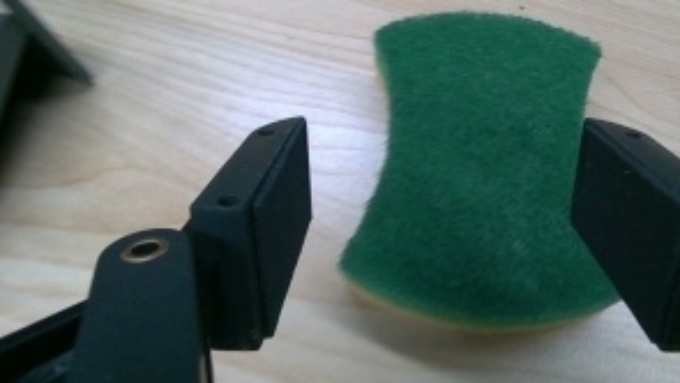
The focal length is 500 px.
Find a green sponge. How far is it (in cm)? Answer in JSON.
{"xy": [466, 250], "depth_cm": 13.3}
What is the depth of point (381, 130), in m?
0.18
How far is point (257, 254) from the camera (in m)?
0.07
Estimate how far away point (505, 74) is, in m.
0.15
